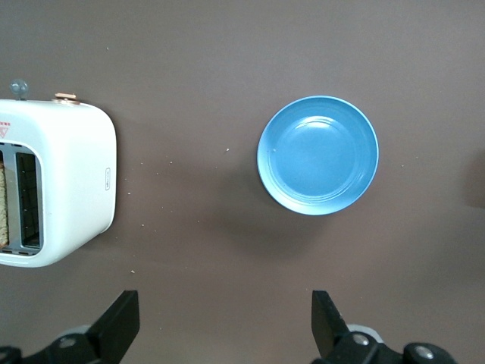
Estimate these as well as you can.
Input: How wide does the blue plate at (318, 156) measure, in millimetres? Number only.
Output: 198
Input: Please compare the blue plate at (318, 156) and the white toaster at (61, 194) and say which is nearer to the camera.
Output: white toaster
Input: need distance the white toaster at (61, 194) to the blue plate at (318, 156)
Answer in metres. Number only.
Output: 0.390
